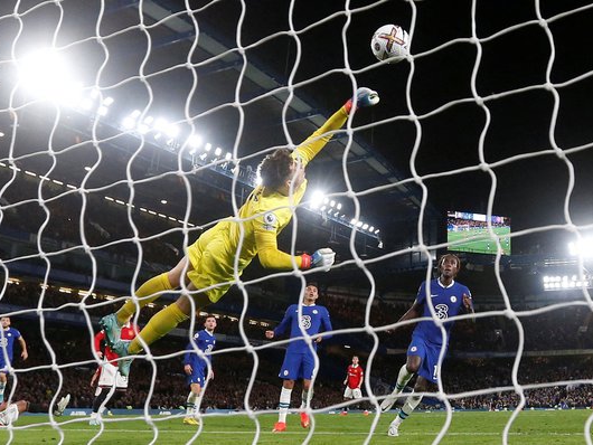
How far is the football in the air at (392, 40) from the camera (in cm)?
405.5
